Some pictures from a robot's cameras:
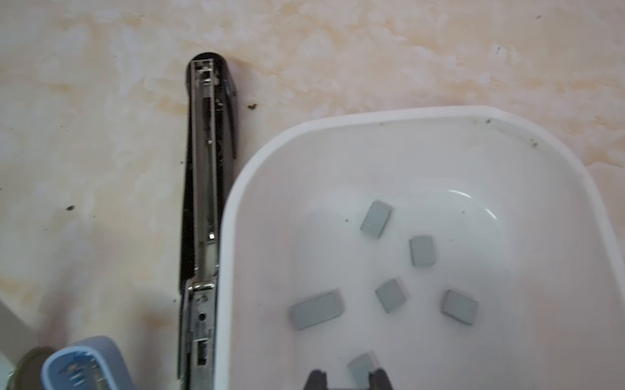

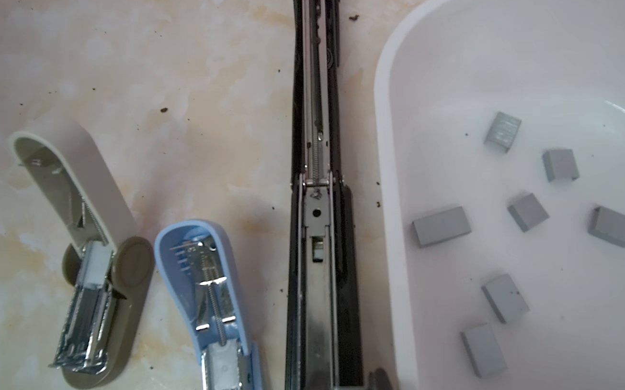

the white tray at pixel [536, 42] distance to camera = 14.1cm
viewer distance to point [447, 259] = 15.3cm
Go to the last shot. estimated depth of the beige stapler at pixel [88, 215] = 15.8cm
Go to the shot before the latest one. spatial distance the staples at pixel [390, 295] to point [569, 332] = 8.9cm
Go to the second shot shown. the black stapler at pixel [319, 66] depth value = 17.2cm
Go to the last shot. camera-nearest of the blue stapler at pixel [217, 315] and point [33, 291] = the blue stapler at pixel [217, 315]
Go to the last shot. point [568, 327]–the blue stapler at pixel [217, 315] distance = 15.7cm
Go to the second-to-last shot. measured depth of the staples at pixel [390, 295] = 18.0cm
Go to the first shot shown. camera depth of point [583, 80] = 21.9cm
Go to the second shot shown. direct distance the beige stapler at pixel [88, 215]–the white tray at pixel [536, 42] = 21.9cm
